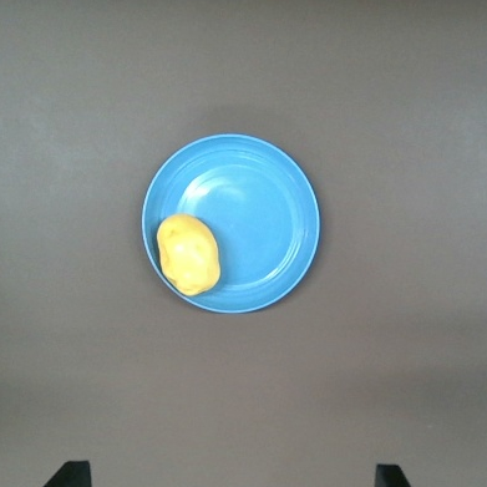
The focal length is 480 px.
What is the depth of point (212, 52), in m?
0.530
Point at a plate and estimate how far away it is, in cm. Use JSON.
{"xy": [232, 179], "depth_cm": 55.1}
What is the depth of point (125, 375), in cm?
59.1
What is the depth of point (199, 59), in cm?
53.1
